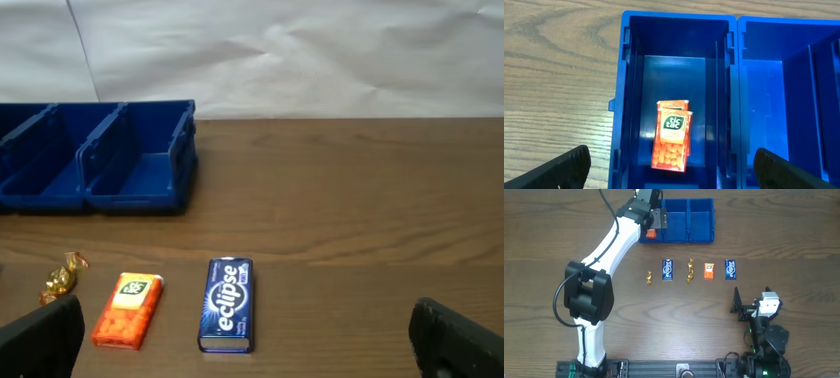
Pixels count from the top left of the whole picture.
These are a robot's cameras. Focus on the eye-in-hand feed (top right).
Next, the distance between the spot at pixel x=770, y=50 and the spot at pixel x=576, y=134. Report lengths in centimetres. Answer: Roughly 25.2 centimetres.
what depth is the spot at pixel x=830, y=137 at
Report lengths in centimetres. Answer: Roughly 15.5 centimetres.
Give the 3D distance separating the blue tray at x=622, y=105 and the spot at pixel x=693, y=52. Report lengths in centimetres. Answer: Roughly 11.8 centimetres.
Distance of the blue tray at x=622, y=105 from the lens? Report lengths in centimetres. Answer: Roughly 13.1 centimetres.
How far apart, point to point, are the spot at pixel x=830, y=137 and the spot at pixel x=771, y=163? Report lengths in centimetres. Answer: Roughly 12.8 centimetres.
